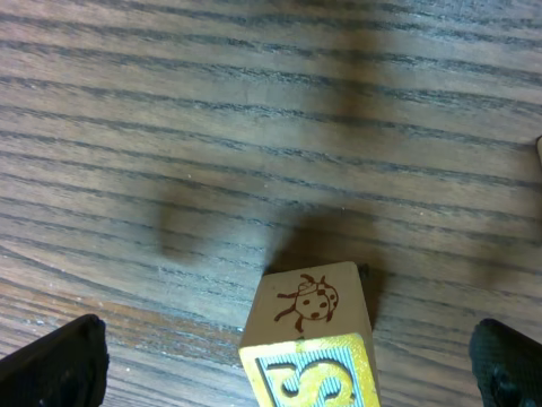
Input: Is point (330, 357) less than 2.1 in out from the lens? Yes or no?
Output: no
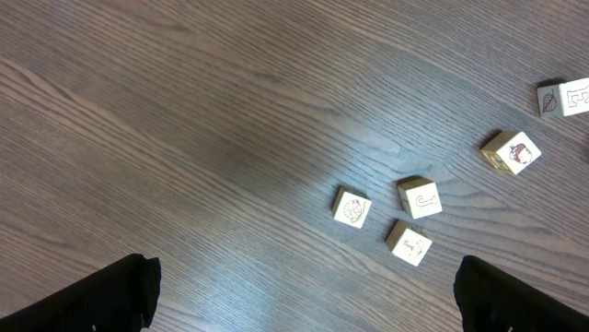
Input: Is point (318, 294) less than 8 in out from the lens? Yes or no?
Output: no
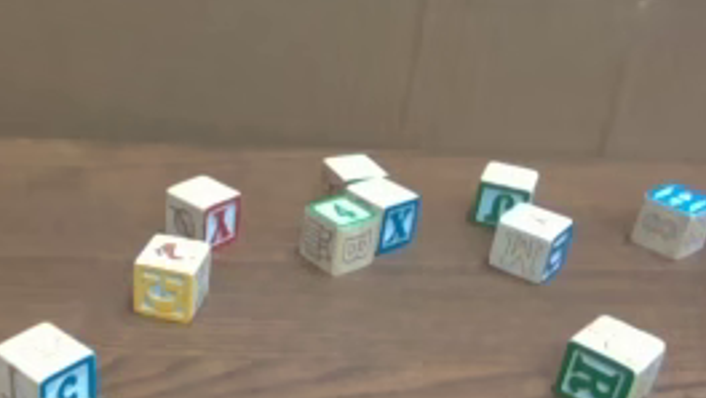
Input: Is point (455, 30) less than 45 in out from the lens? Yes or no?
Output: yes
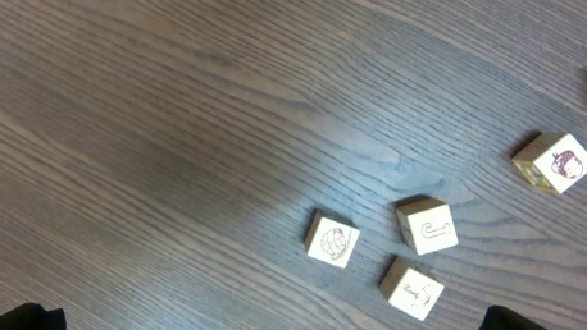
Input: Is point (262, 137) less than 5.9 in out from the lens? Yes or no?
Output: no
